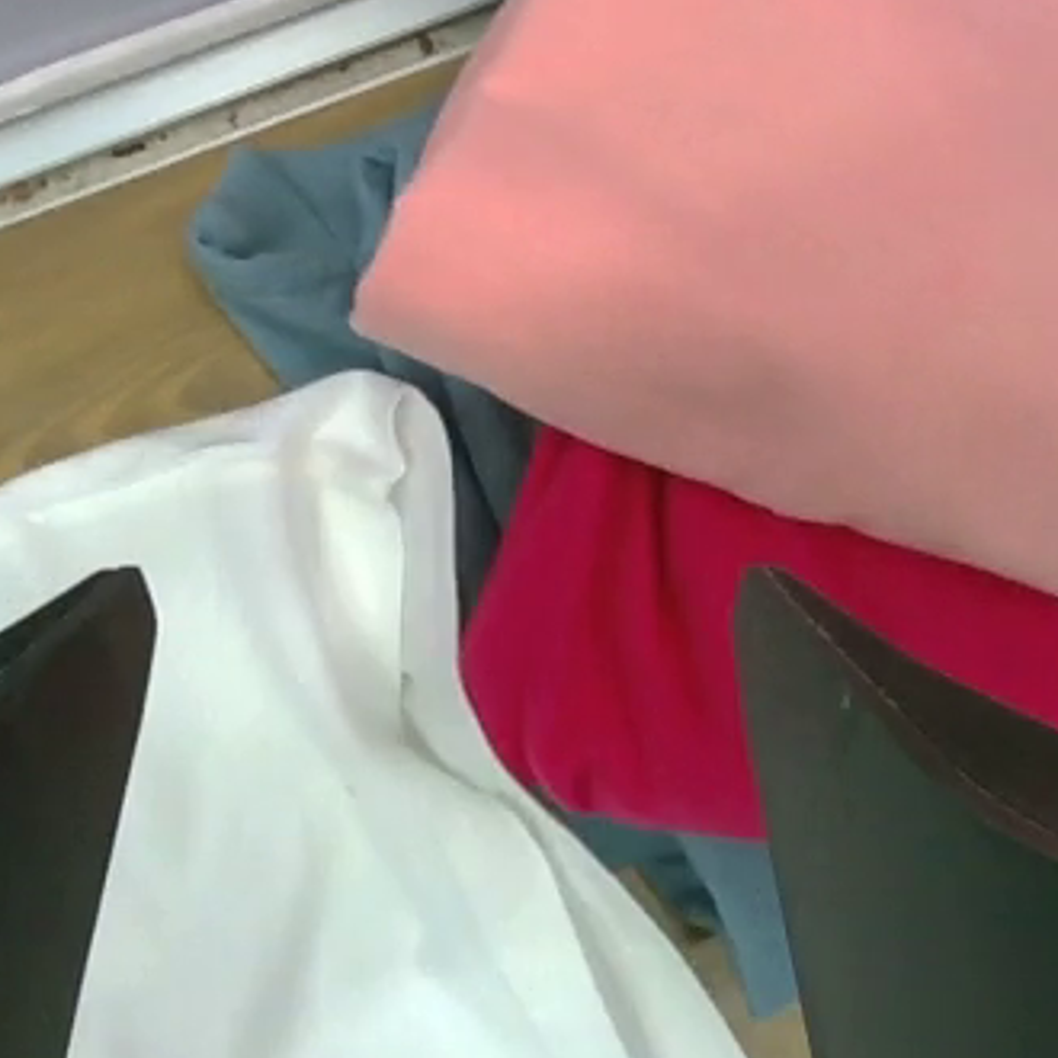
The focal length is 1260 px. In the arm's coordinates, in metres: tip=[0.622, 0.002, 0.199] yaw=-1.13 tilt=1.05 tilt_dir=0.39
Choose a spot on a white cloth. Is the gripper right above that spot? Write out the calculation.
White cloth: at (367, 979)
Where the gripper would land: (405, 634)
Offset right in the picture ≈ -0.009 m
Offset up in the picture ≈ -0.084 m
Picture right, in the arm's axes = (cos(yaw), sin(yaw)) = (cos(-1.13), sin(-1.13)) = (0.427, -0.904)
Picture up, in the arm's axes = (-sin(yaw), cos(yaw)) = (0.904, 0.427)
Move = offset right * picture right + offset up * picture up = -0.009 * (0.427, -0.904) + (-0.084) * (0.904, 0.427) = (-0.080, -0.028) m
Goal = tip + move = (0.622, 0.002) + (-0.080, -0.028) = (0.542, -0.026) m
Length of the move = sqrt((-0.080)^2 + (-0.028)^2) = 0.085 m
Lined up (within 0.02 m)? 0.085 >= 0.02, so no
